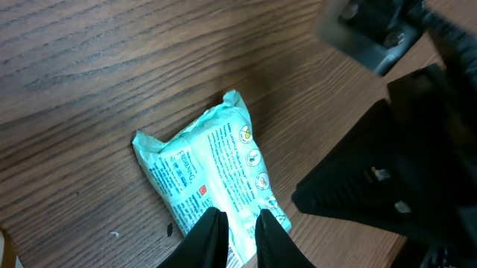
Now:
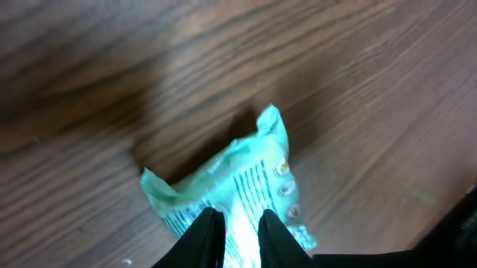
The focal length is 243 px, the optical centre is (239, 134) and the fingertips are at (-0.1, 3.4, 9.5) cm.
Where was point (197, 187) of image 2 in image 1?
[178, 140]
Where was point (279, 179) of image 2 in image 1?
[245, 145]
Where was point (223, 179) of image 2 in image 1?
[199, 133]
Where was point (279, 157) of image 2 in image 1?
[243, 125]
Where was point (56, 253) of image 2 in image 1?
[53, 214]
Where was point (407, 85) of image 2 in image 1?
[344, 95]
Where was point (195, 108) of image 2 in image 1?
[176, 96]
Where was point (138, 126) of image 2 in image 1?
[132, 105]
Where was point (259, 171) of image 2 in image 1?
[227, 134]
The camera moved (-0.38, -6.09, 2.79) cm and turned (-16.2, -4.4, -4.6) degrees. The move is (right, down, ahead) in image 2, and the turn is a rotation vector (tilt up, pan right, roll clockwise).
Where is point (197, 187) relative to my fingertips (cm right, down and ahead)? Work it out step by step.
Match in image 1: (178, 140)
Lens distortion: small
With the camera's turn undone = (178, 140) rotated by (16.2, 4.4, 4.6) degrees = (198, 66)
Disparity in y = 66 - 187 = -121 px
Pixels from centre = 66 - 134 = -68 px
Depth = (focal length * move down - pixels from centre * move ahead) / disparity = (243 * (-6.09) - (-68) * 2.79) / (-121) = (-1479.87 - (-189.72)) / (-121) = -1290.15 / (-121) = 10.7 cm
Right of the camera = (x - centre x) * depth / focal length = (197 - 239) * 10.7 / 243 = -1.8 cm
Down from the camera = (y - centre y) * depth / focal length = (187 - 134) * 10.7 / 243 = 2.3 cm
From the fingertips = (right, down, depth) - fingertips = (-1.8, 2.3, 10.7) - (-0.1, 3.4, 9.5) = (-1.7, -1.1, 1.2) cm
Between the fingers? no
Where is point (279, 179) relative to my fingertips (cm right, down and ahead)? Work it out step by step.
Match in image 1: (245, 145)
Lens distortion: small
With the camera's turn undone = (245, 145) rotated by (16.2, 4.4, 4.6) degrees = (266, 76)
Disparity in y = 76 - 179 = -103 px
Pixels from centre = 76 - 134 = -58 px
Depth = (focal length * move down - pixels from centre * move ahead) / disparity = (243 * (-6.09) - (-58) * 2.79) / (-103) = (-1479.87 - (-161.82)) / (-103) = -1318.05 / (-103) = 12.8 cm
Right of the camera = (x - centre x) * depth / focal length = (279 - 239) * 12.8 / 243 = 2.1 cm
Down from the camera = (y - centre y) * depth / focal length = (179 - 134) * 12.8 / 243 = 2.4 cm
From the fingertips = (right, down, depth) - fingertips = (2.1, 2.4, 12.8) - (-0.1, 3.4, 9.5) = (2.2, -1.0, 3.3) cm
Between the fingers? no
